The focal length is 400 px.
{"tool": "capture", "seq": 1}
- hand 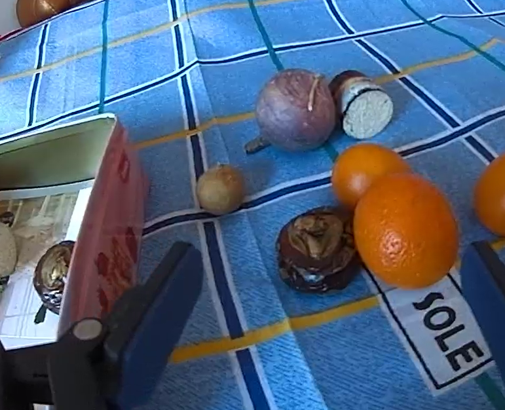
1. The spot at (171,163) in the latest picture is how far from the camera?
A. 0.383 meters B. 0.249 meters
B
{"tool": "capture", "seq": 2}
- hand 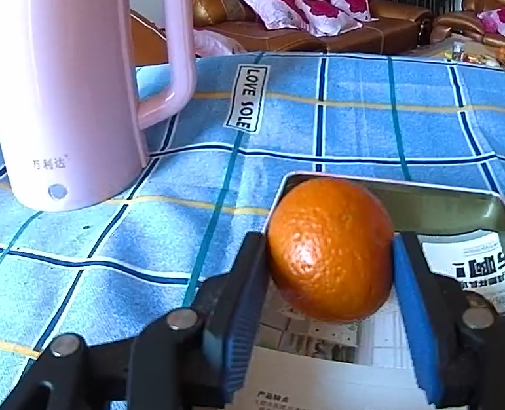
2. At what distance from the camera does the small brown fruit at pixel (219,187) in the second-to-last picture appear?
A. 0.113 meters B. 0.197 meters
B
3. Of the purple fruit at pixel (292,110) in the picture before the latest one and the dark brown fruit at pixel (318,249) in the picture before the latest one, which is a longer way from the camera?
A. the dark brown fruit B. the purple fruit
B
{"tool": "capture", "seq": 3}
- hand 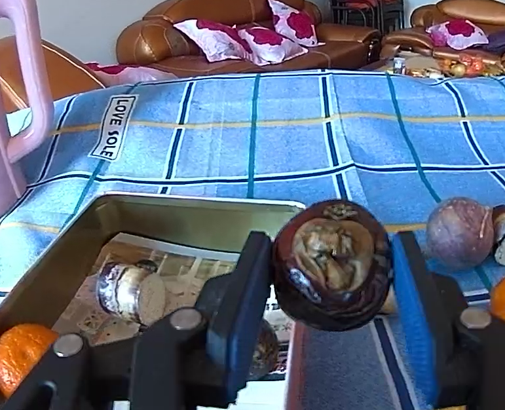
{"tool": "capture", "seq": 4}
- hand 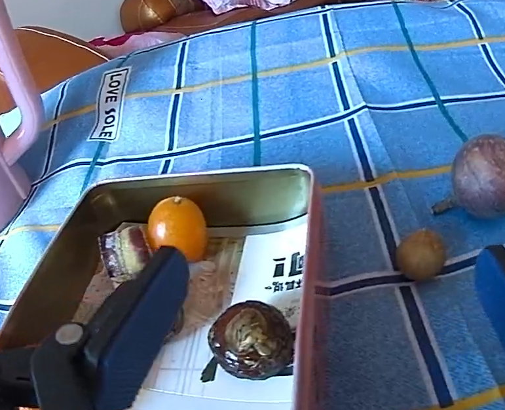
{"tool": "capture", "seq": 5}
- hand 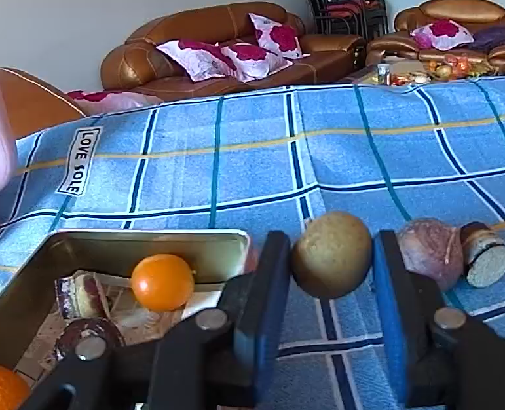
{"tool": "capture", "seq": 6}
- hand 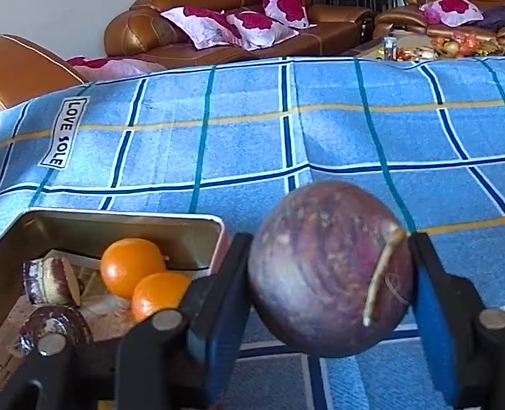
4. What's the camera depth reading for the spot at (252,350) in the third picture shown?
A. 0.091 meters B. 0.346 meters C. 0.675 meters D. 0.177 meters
A
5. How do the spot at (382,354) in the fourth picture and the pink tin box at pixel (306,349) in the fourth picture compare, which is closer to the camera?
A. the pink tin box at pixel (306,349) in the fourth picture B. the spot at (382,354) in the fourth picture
A
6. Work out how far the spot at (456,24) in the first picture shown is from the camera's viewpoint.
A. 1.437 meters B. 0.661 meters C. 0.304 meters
C
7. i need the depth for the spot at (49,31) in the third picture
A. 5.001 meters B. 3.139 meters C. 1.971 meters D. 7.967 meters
C
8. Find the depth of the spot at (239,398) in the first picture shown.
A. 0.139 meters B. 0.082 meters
A
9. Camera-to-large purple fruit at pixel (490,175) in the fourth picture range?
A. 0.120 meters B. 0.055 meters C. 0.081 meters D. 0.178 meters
D
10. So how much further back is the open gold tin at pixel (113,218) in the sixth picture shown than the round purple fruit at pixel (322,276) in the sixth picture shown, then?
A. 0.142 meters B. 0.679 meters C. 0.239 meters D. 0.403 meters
A
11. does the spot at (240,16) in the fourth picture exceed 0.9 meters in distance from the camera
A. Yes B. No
A
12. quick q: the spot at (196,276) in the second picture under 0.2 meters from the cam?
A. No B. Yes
A
